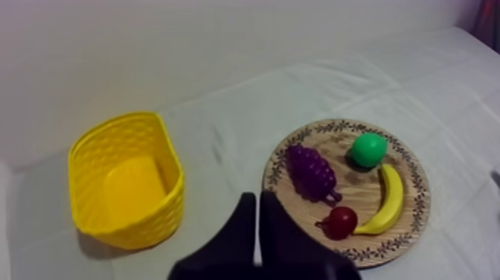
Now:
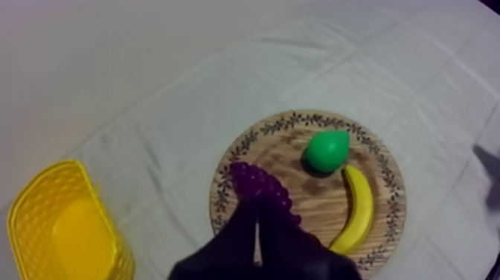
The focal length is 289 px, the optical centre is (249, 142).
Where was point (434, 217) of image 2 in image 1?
[454, 221]
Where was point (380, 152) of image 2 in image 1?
[411, 160]
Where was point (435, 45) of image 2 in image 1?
[464, 91]
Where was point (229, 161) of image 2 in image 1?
[285, 146]
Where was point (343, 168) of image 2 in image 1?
[379, 168]
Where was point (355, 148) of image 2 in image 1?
[390, 154]
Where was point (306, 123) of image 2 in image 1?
[352, 130]
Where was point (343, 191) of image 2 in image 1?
[378, 185]
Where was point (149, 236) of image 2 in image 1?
[202, 196]
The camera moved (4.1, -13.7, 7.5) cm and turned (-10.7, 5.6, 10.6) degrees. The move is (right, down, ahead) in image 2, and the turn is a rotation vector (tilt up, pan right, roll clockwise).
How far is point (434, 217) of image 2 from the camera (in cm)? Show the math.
Match in image 1: (454, 221)
Lens distortion: too large to triangulate
Estimated depth ≈ 41.4 cm
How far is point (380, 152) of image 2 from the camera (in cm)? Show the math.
Match in image 1: (411, 160)
Lens distortion: too large to triangulate
Estimated depth ≈ 47.5 cm
